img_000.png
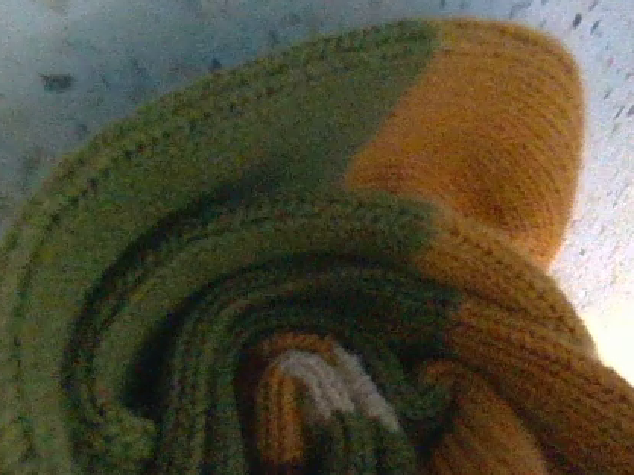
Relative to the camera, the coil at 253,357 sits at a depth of 2.7 inches.
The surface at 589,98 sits 4.8 inches from the camera.
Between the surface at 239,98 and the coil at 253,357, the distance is 1.2 inches.
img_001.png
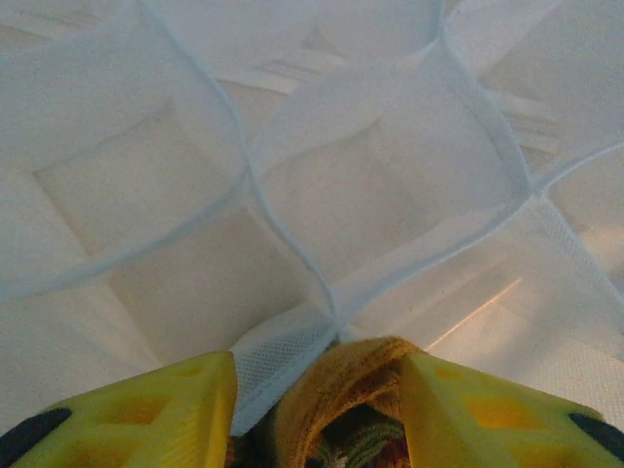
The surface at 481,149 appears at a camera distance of 6.3 inches.
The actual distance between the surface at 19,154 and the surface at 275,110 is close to 4.8 inches.
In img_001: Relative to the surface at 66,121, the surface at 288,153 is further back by 1.4 inches.
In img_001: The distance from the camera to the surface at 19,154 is 6.8 inches.
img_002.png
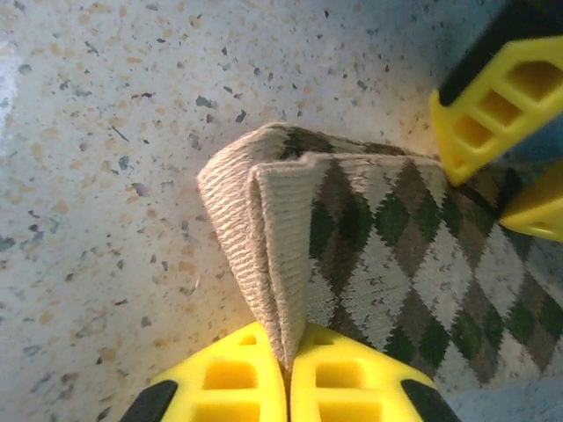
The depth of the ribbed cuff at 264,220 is 2.8 inches.
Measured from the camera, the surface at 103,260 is 3.3 inches away.
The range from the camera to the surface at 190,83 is 3.7 inches.
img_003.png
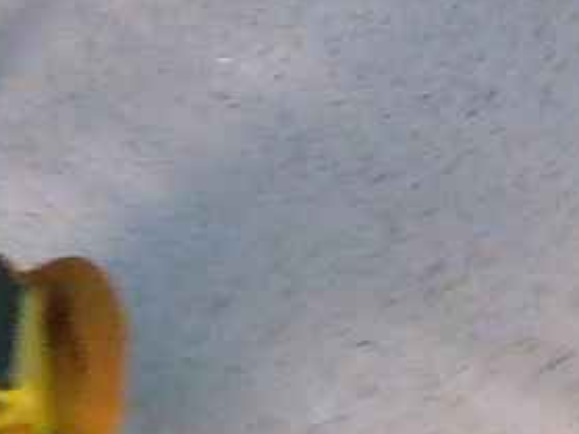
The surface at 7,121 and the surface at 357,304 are 9.3 inches apart.
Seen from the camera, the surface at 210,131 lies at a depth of 15.3 inches.
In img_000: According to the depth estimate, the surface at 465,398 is 2.8 inches from the camera.
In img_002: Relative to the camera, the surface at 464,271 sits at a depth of 4.6 inches.
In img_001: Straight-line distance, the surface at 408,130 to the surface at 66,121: 6.1 inches.
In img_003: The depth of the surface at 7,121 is 17.3 inches.
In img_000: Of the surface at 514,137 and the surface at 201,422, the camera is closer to the surface at 201,422.
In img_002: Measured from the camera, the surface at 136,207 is 3.4 inches away.
